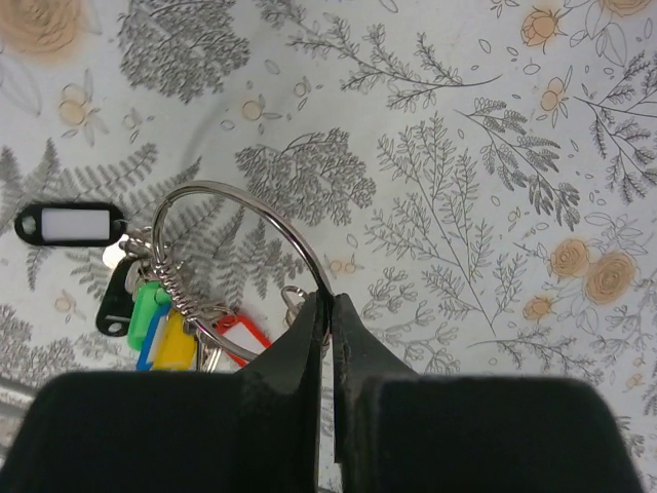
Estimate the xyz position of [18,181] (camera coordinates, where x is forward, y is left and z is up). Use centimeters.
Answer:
(18.8, 14.8, 3.3)

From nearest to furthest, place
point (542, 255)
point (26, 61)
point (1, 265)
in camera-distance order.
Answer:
point (26, 61) < point (1, 265) < point (542, 255)

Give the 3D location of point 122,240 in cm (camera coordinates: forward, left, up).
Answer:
(20.5, 10.8, 0.5)

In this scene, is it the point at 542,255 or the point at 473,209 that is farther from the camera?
the point at 542,255

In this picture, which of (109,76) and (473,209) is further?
(473,209)

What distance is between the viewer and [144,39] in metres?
0.178

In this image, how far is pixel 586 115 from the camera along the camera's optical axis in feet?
0.757

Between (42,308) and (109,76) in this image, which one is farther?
(42,308)

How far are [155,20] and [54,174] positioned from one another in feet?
0.283

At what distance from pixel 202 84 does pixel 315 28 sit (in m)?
0.060

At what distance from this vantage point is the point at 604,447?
0.031 metres

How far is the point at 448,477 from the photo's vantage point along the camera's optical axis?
0.029 m

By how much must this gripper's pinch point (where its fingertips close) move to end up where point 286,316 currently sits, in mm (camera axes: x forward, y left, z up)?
(80, 25, -19)

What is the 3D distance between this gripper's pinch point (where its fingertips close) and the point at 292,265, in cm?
8.3

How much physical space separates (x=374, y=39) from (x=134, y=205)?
14.5 centimetres

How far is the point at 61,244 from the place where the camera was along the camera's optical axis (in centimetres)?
19.9

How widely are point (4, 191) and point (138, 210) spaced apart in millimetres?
59

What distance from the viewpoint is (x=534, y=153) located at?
0.233 meters

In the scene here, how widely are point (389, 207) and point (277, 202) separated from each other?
0.063m

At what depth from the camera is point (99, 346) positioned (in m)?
0.225

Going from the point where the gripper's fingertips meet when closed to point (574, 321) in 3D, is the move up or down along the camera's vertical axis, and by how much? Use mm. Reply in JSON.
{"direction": "down", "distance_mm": 32}

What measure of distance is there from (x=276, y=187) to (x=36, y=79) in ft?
0.380

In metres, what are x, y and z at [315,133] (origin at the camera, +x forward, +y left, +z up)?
(0.206, 0.008, 0.061)

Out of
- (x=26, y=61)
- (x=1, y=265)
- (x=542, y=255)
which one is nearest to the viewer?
(x=26, y=61)

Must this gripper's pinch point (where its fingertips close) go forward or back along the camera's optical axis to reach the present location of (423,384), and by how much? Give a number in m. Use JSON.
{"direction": "back", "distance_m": 0.116}

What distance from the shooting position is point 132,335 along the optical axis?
20.4 centimetres

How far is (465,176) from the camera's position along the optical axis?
9.05 inches
